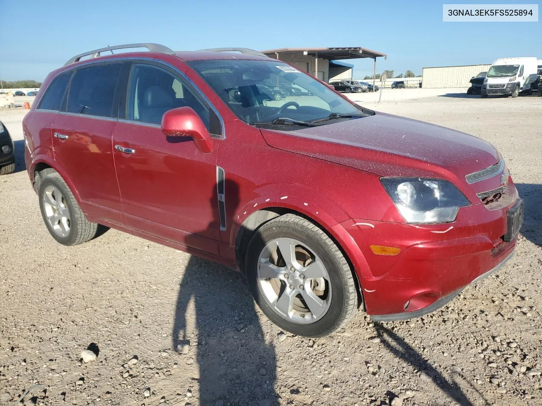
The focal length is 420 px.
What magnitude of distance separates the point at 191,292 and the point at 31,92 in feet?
232

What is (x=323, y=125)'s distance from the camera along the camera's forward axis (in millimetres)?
3127

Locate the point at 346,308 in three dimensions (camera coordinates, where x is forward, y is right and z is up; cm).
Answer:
(249, 44, -62)

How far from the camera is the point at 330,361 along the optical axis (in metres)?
2.56

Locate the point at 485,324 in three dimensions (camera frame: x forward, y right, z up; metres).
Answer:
(2.84, 1.45, -0.82)

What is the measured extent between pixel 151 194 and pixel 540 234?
3.78m

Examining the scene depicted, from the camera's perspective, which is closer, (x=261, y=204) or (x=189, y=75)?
(x=261, y=204)

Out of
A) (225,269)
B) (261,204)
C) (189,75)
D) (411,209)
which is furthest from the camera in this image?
(225,269)

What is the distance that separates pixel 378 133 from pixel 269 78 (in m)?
1.18

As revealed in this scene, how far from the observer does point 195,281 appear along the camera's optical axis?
11.8 feet

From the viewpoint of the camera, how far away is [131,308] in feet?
10.7

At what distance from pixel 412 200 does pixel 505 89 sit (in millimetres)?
27778

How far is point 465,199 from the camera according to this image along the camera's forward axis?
2.39 meters

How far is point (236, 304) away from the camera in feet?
10.6

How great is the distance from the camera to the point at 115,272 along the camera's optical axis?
3906 mm

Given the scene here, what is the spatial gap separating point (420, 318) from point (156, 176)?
2.23 m

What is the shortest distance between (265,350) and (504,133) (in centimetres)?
1043

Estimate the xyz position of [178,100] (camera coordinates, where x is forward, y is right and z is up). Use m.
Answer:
(3.28, -0.72, 0.80)

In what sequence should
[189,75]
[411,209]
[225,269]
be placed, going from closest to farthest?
[411,209] → [189,75] → [225,269]

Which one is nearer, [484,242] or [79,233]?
[484,242]

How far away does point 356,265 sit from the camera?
7.84 feet

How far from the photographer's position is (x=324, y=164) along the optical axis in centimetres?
248

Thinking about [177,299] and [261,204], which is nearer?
[261,204]
